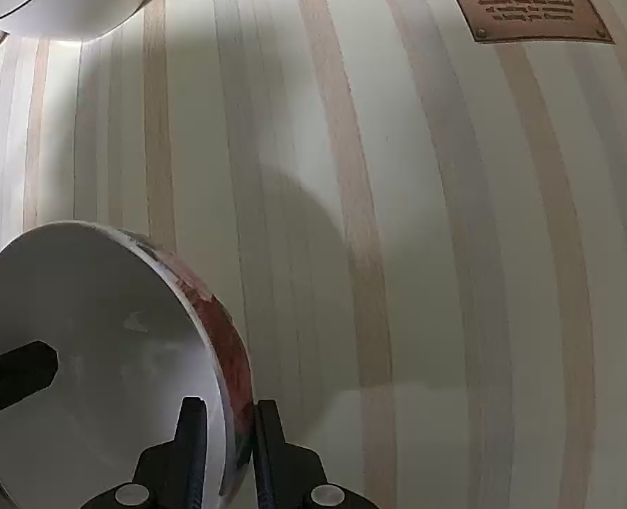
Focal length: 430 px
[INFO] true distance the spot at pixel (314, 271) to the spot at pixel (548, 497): 0.132 meters
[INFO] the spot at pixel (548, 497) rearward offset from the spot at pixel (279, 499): 0.062 meters
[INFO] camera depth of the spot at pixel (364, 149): 0.164 meters
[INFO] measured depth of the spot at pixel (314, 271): 0.162 meters
